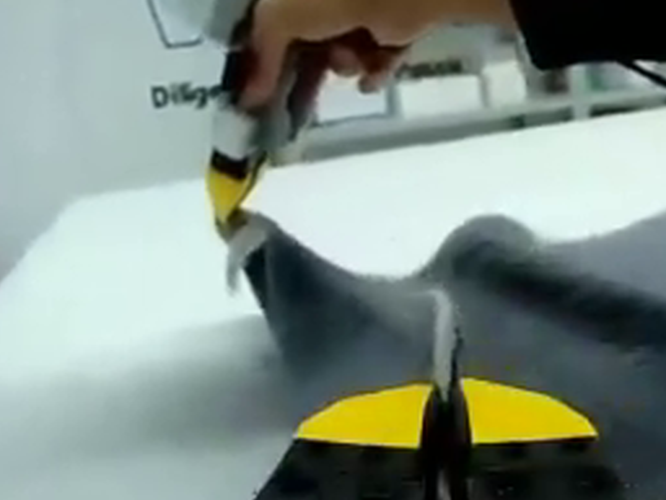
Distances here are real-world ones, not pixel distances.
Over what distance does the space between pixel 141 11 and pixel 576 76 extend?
2256mm

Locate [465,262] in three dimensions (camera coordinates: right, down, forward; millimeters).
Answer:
(112, 12, 465)

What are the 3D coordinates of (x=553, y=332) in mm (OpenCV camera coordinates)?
(138, 57, 333)

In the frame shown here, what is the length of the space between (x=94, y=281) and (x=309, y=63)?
0.36 m

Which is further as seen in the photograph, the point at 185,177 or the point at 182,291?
the point at 185,177

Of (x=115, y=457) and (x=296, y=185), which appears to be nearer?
(x=115, y=457)

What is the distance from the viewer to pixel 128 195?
1.01m

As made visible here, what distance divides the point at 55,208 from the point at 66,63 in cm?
69.1

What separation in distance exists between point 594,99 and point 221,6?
2932mm

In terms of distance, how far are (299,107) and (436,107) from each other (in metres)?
2.44

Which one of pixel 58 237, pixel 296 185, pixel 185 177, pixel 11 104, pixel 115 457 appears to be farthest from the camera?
pixel 185 177

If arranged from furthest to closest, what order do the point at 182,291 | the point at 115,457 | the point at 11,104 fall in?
the point at 11,104 → the point at 182,291 → the point at 115,457

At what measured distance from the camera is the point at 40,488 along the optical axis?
9.46 inches

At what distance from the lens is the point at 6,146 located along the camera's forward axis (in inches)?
90.16

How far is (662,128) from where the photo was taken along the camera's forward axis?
1059mm

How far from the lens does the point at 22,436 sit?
284 millimetres

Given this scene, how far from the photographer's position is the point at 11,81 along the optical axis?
222.8cm

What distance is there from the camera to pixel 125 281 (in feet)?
1.78

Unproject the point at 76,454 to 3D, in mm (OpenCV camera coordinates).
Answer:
(-145, 119, 270)

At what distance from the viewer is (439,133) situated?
2.98m

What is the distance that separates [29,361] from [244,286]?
0.683ft

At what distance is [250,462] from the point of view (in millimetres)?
261

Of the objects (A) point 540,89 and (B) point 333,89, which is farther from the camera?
(A) point 540,89
